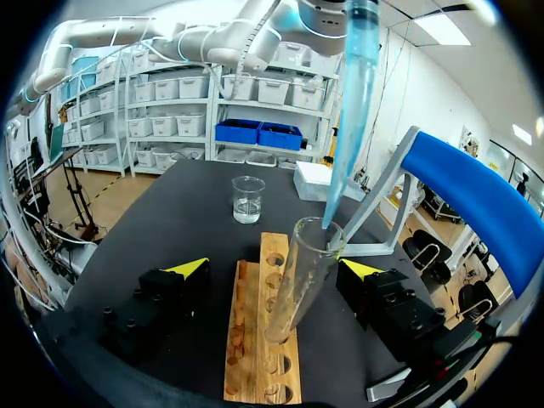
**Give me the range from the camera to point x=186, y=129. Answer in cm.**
162 cm.

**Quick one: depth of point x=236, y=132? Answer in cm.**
158 cm.

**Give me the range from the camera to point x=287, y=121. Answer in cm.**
209 cm.

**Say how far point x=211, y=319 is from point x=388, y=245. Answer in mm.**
376 mm.

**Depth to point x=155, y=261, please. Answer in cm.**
24 cm.

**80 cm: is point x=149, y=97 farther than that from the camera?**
Yes.

